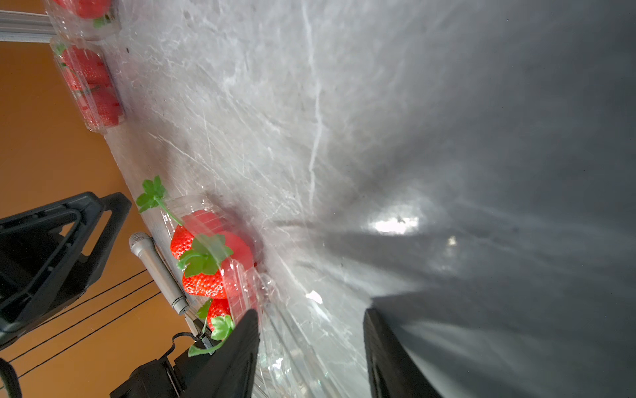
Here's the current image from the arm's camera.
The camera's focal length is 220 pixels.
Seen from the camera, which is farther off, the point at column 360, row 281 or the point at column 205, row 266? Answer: point at column 205, row 266
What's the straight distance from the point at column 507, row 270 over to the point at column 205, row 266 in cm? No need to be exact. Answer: 15
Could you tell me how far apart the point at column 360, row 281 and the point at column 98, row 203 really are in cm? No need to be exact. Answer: 19
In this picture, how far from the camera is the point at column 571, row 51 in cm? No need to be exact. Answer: 4
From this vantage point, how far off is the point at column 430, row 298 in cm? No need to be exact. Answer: 7
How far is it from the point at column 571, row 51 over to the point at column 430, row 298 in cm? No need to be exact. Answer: 7
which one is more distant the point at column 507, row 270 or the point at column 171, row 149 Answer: point at column 171, row 149
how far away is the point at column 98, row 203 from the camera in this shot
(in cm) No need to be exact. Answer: 17
